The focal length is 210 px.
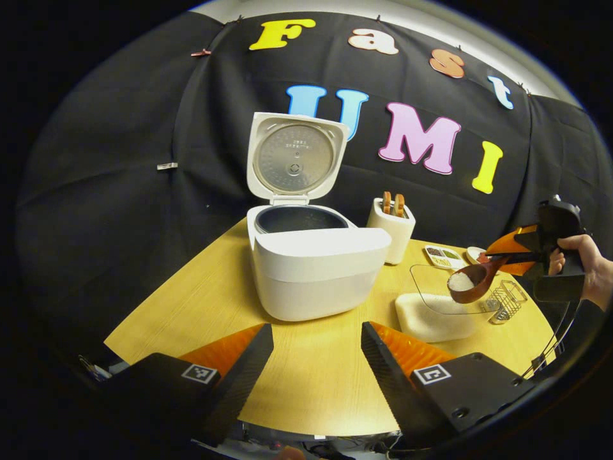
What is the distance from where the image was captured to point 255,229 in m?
0.392

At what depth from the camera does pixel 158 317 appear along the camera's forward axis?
27.3 centimetres

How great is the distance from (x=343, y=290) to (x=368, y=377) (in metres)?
0.174

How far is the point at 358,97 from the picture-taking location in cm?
62.3

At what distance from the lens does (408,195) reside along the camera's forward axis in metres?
0.744

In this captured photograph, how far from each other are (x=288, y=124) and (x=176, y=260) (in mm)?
836

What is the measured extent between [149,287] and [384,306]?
90.4cm

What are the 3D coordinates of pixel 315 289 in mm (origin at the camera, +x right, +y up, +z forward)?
(12, -98, 287)

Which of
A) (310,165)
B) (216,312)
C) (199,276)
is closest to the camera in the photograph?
(216,312)

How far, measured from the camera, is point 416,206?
753 mm

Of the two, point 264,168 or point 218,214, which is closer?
point 264,168

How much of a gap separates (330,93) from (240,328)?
89.4cm

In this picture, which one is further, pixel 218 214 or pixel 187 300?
pixel 218 214

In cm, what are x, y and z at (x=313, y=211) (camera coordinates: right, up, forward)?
(1.8, 5.3, 51.6)

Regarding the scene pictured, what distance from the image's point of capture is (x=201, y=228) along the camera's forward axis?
86.3cm

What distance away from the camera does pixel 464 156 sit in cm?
62.1

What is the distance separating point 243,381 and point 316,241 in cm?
22.2

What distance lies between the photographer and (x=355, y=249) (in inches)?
10.95

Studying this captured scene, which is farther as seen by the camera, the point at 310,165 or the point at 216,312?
the point at 310,165

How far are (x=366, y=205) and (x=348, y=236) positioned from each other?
0.532 m

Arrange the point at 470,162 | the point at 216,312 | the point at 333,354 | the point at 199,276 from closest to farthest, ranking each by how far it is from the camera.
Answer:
the point at 333,354 → the point at 216,312 → the point at 199,276 → the point at 470,162

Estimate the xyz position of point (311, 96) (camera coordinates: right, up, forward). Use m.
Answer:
(0.012, 0.600, 0.649)

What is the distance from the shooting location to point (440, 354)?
0.255ft
